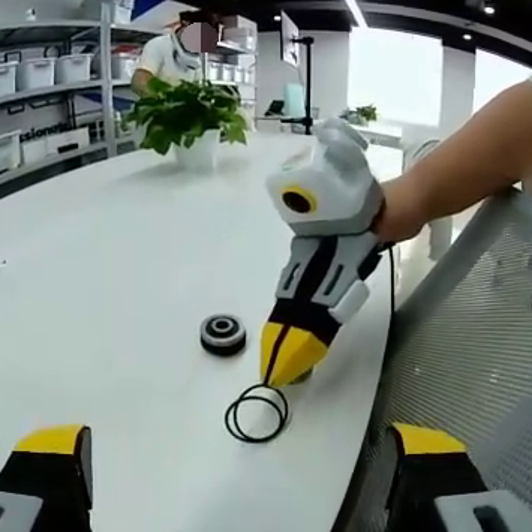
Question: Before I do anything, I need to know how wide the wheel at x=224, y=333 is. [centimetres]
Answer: 4.1 centimetres

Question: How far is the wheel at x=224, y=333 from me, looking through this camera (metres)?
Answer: 0.286 metres

